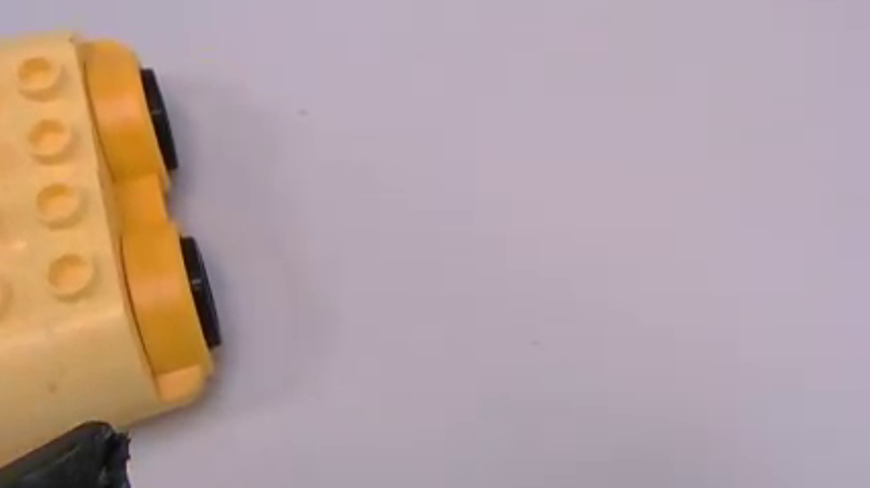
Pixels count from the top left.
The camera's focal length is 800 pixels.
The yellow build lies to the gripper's left.
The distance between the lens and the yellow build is 15.2 cm.
